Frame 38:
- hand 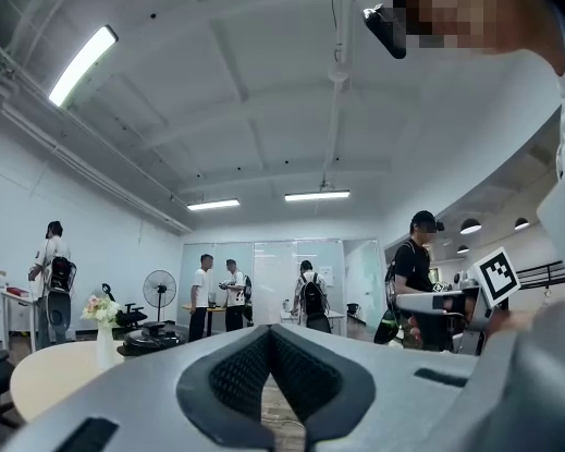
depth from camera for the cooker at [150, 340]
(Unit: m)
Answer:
0.41m
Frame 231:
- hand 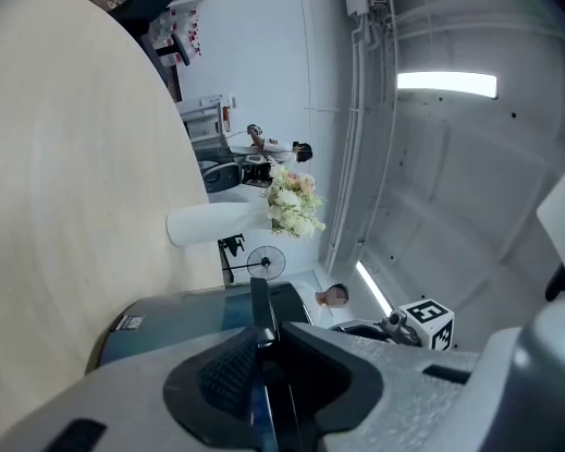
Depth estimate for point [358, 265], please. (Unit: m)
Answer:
3.23m
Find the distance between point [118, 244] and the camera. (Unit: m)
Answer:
0.16m
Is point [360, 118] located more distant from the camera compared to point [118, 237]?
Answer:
yes
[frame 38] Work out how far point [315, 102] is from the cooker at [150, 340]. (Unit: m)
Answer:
3.28m
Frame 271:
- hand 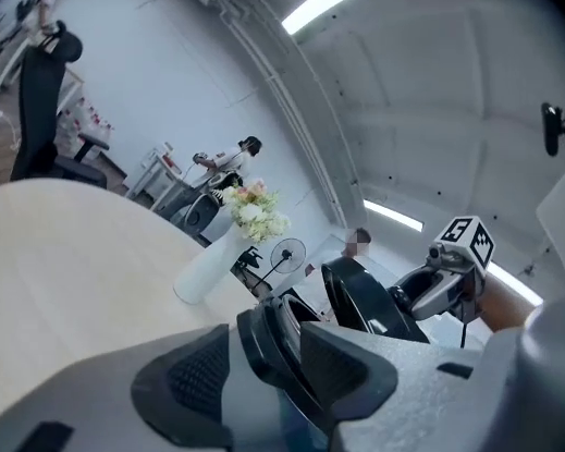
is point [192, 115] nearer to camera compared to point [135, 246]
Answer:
no
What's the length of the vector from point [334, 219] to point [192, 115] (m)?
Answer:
4.38m
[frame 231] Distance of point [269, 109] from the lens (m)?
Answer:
2.56m
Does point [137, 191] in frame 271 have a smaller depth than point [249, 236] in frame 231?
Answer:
yes
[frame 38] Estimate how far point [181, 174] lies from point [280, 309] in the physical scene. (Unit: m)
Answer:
4.22m
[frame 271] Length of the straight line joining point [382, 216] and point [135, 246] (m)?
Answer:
5.03m
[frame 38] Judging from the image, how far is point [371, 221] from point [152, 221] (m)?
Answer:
5.85m
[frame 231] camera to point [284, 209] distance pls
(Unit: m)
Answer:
0.33m
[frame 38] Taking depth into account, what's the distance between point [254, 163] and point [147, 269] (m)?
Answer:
3.66m
